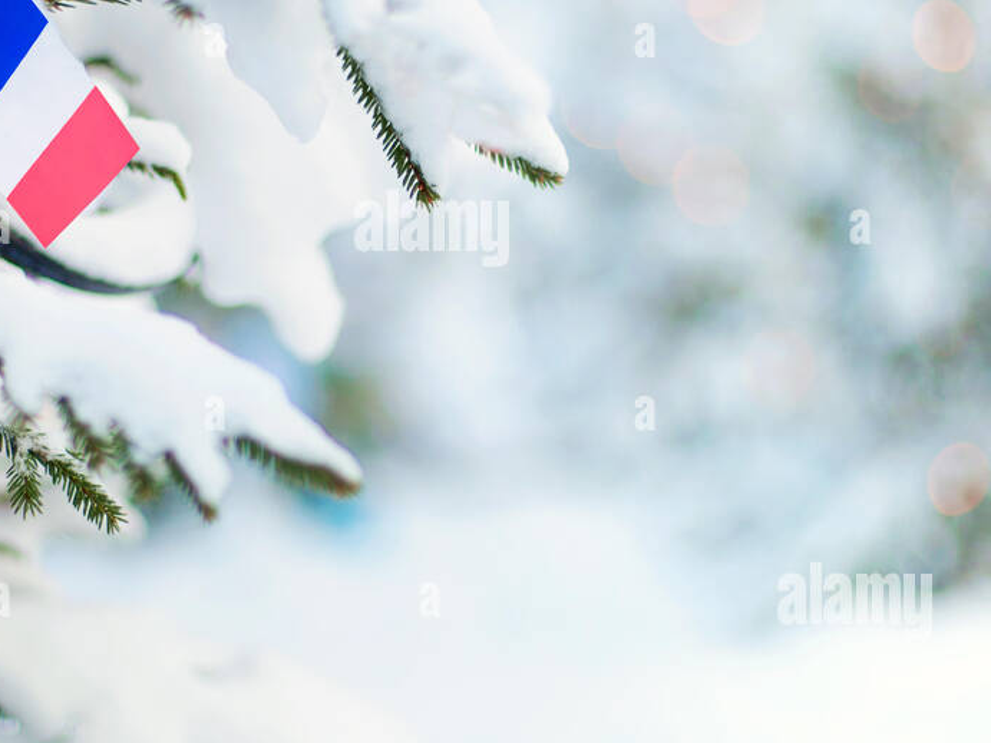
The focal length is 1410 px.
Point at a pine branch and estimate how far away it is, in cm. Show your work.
Position in the image: (387, 134)
Endpoints: (340, 48), (429, 205)
Apparent size = √((429 − 340)² + (205 − 48)²) = 180 px
Physical size ≈ 5.4 cm
Depth = focal length × physical size / apparent size = 1410 × 5.4 / 180 = 42.3 cm
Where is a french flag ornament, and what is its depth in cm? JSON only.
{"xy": [16, 101], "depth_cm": 42.9}
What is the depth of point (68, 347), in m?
0.425
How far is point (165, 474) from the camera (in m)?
0.419
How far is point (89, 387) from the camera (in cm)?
41.7
